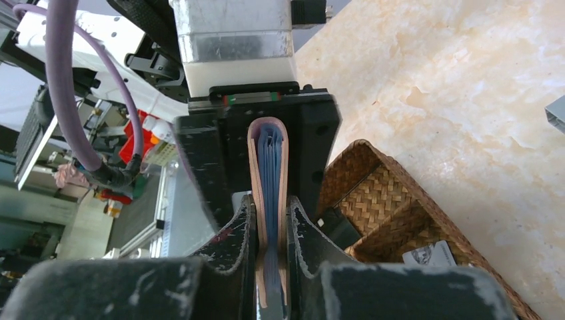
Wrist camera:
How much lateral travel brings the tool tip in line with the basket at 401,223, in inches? 5.3 inches to the right.
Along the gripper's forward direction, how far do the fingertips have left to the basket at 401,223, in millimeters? About 72 millimeters.
